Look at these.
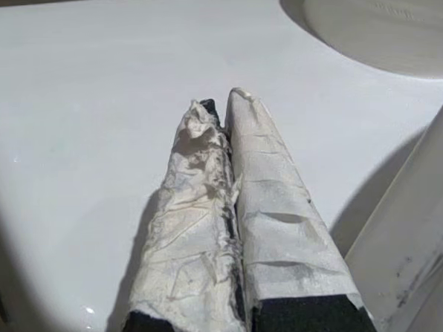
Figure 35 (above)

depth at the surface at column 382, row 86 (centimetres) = 21
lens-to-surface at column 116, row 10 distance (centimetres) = 21
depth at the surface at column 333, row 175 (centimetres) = 16
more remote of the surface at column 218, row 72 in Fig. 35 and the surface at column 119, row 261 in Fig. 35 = surface at column 218, row 72 in Fig. 35
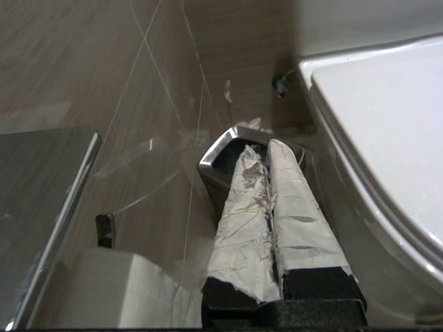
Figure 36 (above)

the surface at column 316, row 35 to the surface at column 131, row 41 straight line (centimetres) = 38
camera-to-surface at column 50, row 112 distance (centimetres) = 28
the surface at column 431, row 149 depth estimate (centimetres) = 40
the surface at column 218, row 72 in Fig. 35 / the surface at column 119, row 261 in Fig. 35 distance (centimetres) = 10
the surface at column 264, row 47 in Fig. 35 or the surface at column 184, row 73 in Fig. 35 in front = surface at column 184, row 73 in Fig. 35
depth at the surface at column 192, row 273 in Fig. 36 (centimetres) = 60
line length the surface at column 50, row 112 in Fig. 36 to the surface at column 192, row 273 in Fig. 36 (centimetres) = 43
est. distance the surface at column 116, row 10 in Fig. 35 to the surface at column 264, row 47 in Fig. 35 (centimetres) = 7
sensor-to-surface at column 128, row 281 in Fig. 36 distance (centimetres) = 21
